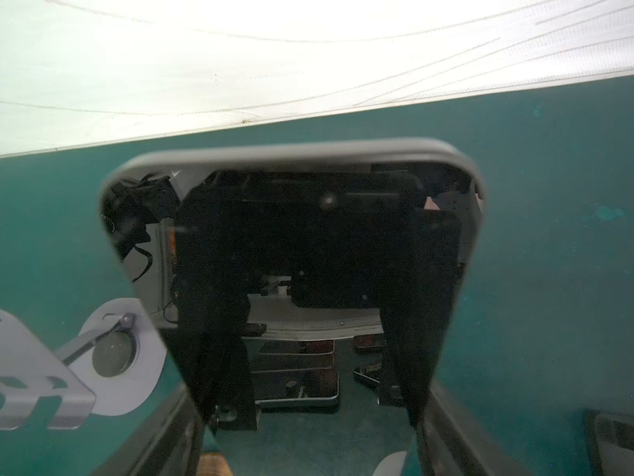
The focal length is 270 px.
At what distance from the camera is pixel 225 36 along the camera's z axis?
24.4cm

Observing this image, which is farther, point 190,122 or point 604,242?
point 190,122

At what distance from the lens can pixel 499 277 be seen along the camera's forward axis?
221mm

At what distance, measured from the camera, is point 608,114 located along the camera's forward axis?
0.862ft

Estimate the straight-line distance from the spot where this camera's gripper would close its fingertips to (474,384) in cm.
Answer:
16.4

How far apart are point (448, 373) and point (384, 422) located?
5.7 cm

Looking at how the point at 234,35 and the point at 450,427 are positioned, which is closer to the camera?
the point at 450,427

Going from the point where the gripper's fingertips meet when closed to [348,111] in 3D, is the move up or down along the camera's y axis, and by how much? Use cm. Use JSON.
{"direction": "up", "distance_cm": 17.3}

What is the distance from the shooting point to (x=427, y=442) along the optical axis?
6.6cm

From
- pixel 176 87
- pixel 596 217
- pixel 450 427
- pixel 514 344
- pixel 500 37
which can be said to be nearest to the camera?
pixel 450 427

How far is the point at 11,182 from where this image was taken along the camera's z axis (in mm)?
276

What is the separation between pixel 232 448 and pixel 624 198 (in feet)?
1.205

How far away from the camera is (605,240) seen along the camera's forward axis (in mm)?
226

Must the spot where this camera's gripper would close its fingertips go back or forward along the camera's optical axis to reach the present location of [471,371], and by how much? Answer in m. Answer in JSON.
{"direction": "forward", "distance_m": 0.106}

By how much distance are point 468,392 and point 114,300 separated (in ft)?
0.958

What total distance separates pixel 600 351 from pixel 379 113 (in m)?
0.253

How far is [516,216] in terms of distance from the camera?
0.236m

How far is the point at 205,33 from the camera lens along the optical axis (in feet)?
0.788

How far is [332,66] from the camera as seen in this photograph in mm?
274

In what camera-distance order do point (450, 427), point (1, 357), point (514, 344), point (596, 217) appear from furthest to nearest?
1. point (596, 217)
2. point (514, 344)
3. point (1, 357)
4. point (450, 427)

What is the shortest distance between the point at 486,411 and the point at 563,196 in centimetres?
18.1

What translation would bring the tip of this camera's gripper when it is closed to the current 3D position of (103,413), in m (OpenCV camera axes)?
(-0.161, 0.079, 0.108)

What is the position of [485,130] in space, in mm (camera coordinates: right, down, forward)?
(163, -98, 265)

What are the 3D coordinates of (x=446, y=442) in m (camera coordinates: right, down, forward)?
(0.029, 0.044, 0.063)

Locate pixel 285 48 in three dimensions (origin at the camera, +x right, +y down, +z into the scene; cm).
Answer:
(-3.2, -17.5, 25.8)

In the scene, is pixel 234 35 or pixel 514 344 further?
pixel 234 35

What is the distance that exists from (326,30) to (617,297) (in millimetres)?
315
